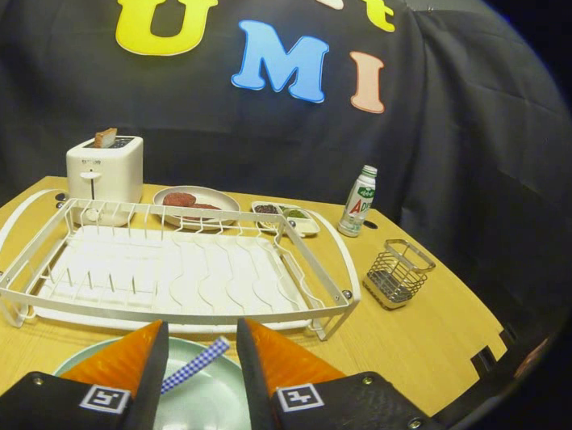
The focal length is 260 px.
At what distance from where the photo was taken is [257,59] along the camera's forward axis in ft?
2.383

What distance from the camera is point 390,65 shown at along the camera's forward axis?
0.948m

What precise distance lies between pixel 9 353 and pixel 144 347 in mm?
217

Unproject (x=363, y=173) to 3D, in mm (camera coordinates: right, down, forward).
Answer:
(193, -112, 620)

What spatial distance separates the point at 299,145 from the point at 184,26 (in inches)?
23.96

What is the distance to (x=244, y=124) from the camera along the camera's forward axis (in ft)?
2.612

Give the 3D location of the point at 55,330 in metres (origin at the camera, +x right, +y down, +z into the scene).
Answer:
(-0.232, 0.147, 0.174)

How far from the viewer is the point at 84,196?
13.78 inches

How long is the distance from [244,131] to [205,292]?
0.640m

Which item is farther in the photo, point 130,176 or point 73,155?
point 130,176

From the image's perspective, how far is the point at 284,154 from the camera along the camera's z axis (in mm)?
901

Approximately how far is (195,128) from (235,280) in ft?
1.907

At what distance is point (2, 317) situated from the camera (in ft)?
0.463

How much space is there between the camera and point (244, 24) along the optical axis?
0.656 meters

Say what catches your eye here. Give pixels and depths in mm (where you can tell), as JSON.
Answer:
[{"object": "basket", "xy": [398, 273], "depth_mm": 500}, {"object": "spoon", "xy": [194, 364]}, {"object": "toaster", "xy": [104, 170], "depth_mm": 351}, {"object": "rack", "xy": [168, 267], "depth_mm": 349}, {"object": "plate", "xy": [195, 427]}]

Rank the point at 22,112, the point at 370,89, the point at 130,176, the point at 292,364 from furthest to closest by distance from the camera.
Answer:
the point at 370,89 → the point at 22,112 → the point at 130,176 → the point at 292,364

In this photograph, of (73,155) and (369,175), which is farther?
(369,175)

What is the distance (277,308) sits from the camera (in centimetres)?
34.2
